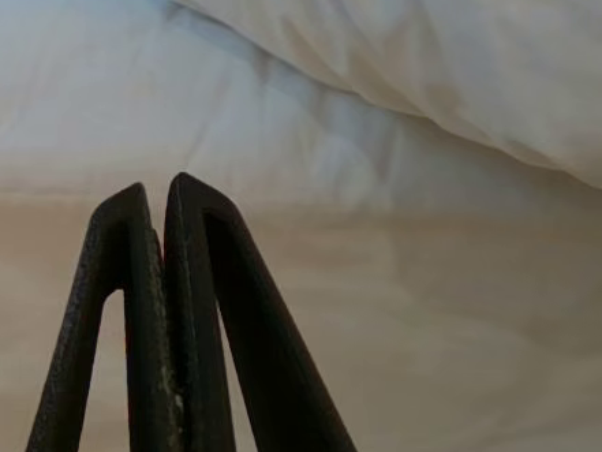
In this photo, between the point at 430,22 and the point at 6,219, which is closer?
the point at 430,22

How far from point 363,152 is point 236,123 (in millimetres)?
55

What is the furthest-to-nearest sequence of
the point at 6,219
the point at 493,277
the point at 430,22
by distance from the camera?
the point at 493,277 > the point at 6,219 > the point at 430,22

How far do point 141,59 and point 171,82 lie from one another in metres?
0.020

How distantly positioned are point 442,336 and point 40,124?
205 millimetres

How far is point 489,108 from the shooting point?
0.324 meters

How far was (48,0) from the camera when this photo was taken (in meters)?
0.433

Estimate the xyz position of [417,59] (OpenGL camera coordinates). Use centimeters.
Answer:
(3.9, 6.0, -34.1)

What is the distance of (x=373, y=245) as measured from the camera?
40.5 centimetres

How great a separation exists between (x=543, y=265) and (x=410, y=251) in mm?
54

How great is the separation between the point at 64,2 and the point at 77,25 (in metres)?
0.021

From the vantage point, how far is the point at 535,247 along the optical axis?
407 millimetres

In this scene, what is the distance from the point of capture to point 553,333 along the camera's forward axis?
42.8 cm

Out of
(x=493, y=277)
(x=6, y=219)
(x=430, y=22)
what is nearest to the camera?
(x=430, y=22)

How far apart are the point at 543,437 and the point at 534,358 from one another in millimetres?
47

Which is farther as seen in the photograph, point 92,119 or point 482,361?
point 482,361

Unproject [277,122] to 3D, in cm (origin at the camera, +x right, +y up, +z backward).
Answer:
(-1.1, 4.5, -40.0)

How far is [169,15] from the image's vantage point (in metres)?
0.429

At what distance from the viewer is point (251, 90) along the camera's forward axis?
40.6 centimetres

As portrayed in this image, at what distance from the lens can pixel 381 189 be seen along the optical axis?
15.61 inches

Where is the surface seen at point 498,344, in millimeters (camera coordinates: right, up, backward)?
(85, -54, -430)

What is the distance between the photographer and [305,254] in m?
0.403
